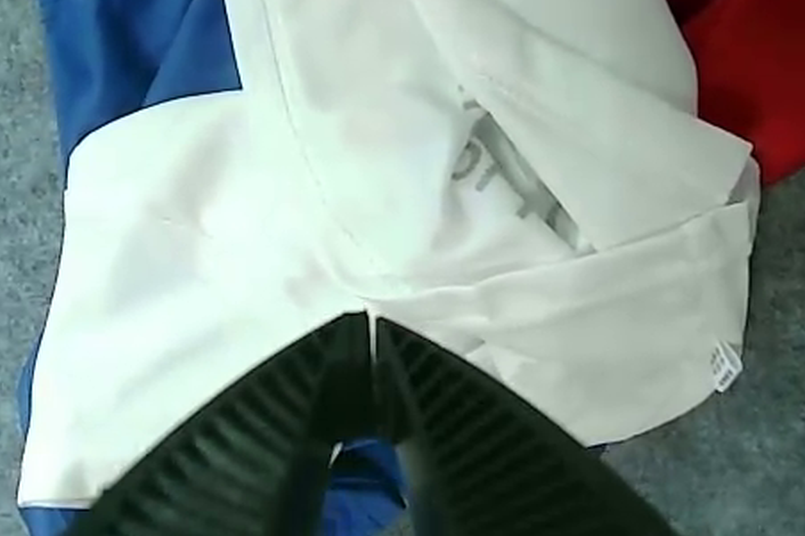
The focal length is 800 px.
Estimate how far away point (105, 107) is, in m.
0.264
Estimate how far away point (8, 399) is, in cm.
34.4
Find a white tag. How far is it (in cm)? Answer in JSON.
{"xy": [727, 367], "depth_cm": 23.0}
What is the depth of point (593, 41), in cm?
21.4
